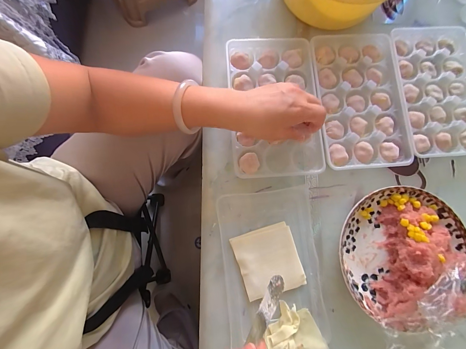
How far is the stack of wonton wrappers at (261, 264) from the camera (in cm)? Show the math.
Edges: (263, 227), (284, 291)
True size: about 9.9 cm
Size in pixels = sqrt((284 - 263)^2 + (291 - 227)^2) = 67 px
Focal length: about 230 px
Distance from the camera = focal length * true size / size in pixels = 230 * 9.9 / 67 = 34.0 cm
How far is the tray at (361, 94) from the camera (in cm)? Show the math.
Edges: (352, 34), (371, 168)
True size: about 21.9 cm
Size in pixels = sqrt((371 - 352)^2 + (168 - 34)^2) = 135 px
Distance from the camera = focal length * true size / size in pixels = 230 * 21.9 / 135 = 37.3 cm
